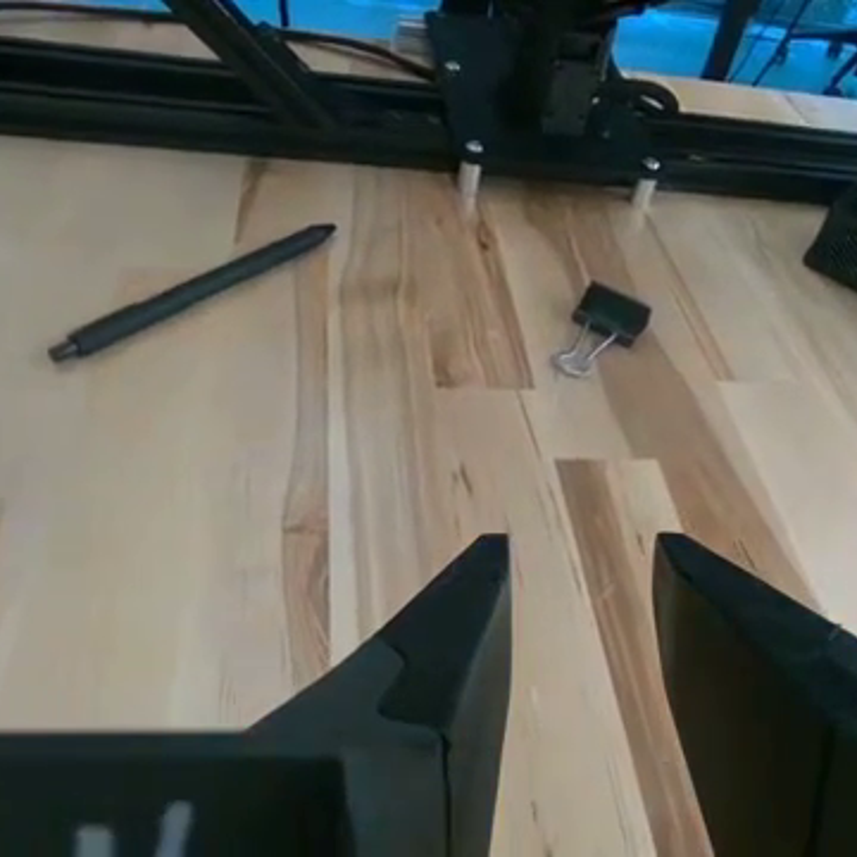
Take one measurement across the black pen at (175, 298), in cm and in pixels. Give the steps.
Real span ≈ 14.0 cm
Edges: (50, 357), (333, 226)
Span in the image = √((333 − 50)² + (357 − 226)²) = 312 px
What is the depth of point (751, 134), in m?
0.514
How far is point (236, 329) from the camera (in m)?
0.323
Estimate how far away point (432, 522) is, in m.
0.275
